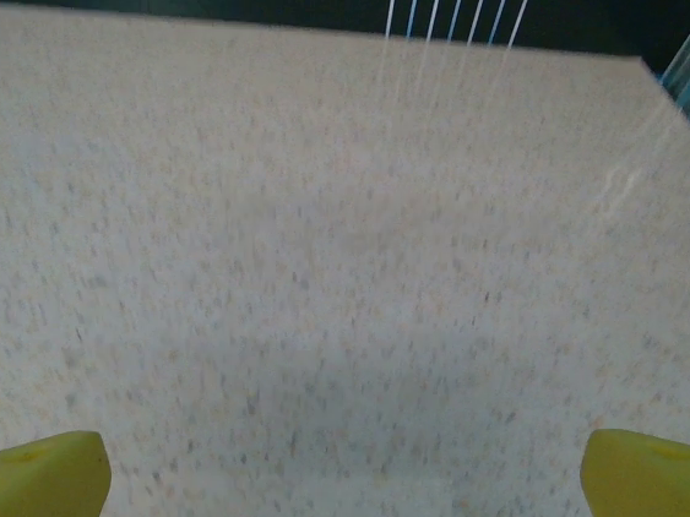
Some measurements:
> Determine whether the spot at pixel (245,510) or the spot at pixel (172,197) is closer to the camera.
the spot at pixel (245,510)
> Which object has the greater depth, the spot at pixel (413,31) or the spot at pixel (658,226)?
the spot at pixel (413,31)
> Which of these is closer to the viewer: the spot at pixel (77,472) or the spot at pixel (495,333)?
the spot at pixel (77,472)
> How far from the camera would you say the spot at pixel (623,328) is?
24.4cm
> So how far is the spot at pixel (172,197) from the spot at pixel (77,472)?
21.0cm
